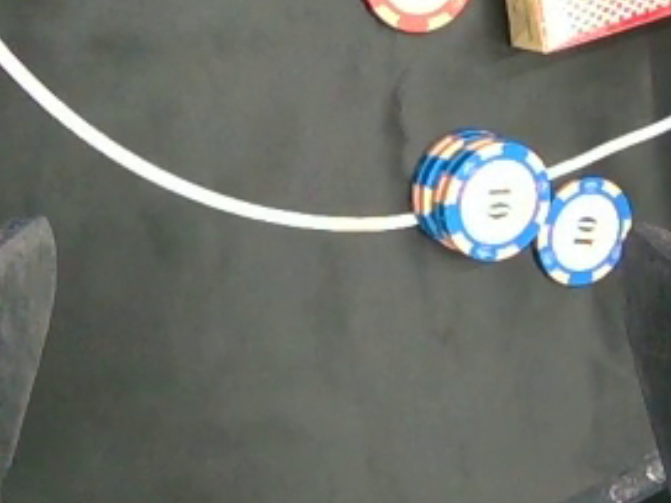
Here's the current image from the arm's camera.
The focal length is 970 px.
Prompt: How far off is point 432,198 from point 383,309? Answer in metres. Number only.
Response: 0.042

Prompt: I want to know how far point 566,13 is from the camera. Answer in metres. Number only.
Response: 0.295

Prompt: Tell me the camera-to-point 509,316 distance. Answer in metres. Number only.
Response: 0.348

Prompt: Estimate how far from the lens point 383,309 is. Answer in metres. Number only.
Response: 0.327

